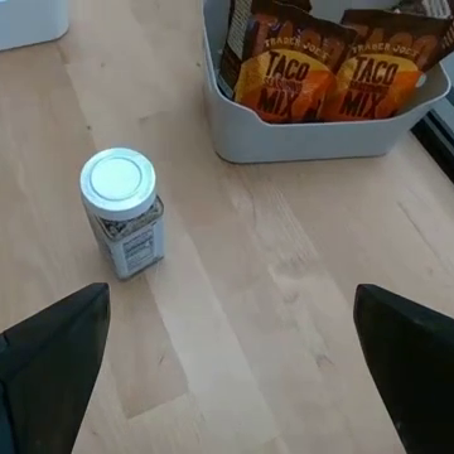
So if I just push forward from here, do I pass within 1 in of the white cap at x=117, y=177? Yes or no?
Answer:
No
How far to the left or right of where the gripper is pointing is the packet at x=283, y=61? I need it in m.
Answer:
0.06 m right
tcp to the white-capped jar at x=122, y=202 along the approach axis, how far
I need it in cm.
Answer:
13 cm
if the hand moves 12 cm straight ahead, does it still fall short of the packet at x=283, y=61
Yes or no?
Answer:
Yes
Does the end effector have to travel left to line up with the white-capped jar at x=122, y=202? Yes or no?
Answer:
Yes
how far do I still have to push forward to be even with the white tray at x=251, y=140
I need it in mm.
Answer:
250 mm
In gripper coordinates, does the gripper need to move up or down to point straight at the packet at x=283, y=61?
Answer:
Up
